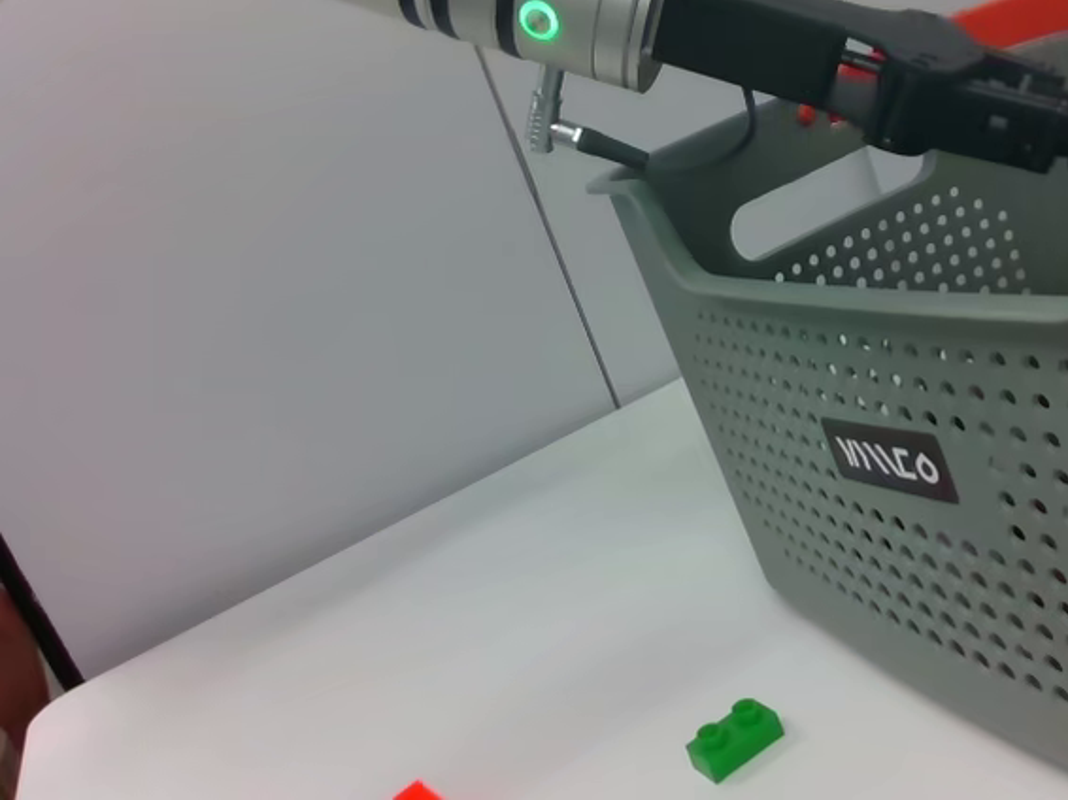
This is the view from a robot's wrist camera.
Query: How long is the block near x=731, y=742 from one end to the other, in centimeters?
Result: Looks like 3.4 centimeters.
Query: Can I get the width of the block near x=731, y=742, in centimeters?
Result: Close to 1.7 centimeters.
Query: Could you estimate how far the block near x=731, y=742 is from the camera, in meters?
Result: Roughly 0.404 meters.
